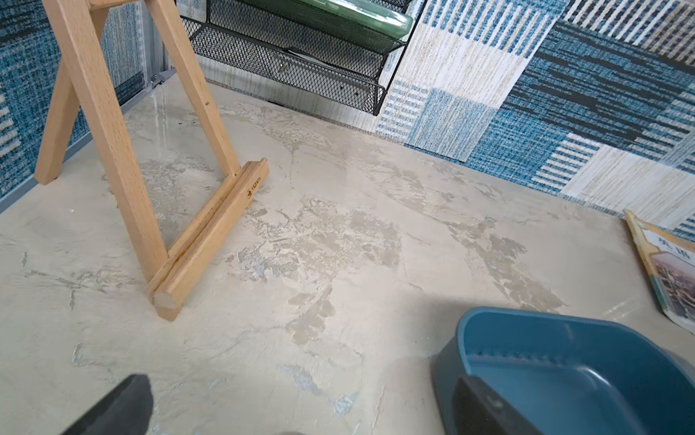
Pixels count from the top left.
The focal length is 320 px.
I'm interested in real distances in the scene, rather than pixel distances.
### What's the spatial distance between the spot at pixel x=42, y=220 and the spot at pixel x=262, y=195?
Around 227 millimetres, point to point.

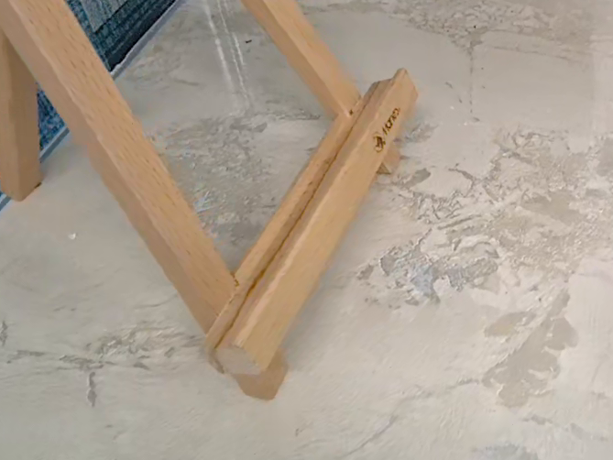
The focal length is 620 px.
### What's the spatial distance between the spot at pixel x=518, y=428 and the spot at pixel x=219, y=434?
Around 134 millimetres, point to point.

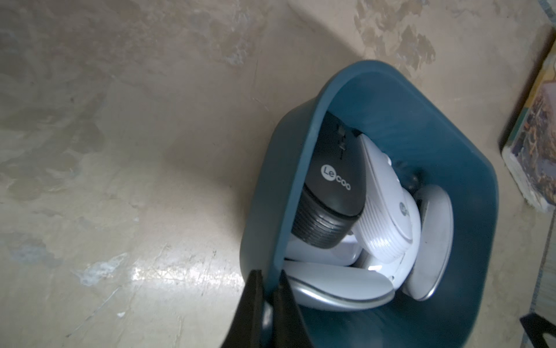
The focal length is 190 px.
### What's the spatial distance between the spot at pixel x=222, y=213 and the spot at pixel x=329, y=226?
Around 83 millimetres, point to point.

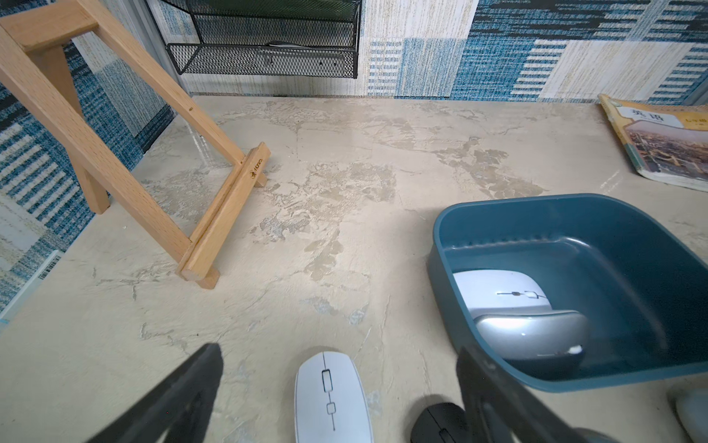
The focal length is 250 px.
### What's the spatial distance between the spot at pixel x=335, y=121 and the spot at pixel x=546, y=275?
Around 398 millimetres, point to point.

